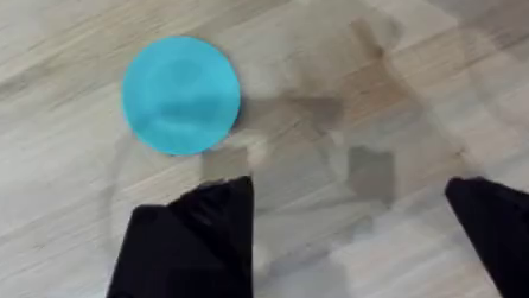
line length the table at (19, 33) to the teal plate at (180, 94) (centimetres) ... 16.7
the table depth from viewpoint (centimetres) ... 42.1
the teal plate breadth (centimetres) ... 11.5
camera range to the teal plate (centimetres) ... 42.3
